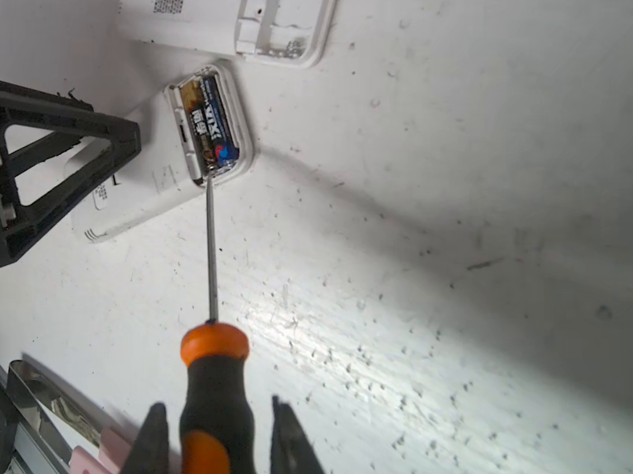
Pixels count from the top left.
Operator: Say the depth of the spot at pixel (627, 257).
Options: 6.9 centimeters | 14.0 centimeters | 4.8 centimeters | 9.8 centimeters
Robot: 14.0 centimeters
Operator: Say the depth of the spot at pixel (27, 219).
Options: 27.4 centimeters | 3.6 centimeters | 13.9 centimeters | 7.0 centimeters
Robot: 13.9 centimeters
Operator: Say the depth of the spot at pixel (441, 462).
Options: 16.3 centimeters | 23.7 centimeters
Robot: 16.3 centimeters
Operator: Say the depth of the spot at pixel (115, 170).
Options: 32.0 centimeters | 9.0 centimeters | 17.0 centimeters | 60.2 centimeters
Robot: 17.0 centimeters
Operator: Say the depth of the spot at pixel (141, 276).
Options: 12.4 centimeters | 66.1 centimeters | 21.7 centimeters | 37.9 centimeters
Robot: 21.7 centimeters
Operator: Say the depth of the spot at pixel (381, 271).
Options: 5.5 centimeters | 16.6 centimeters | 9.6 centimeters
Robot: 16.6 centimeters
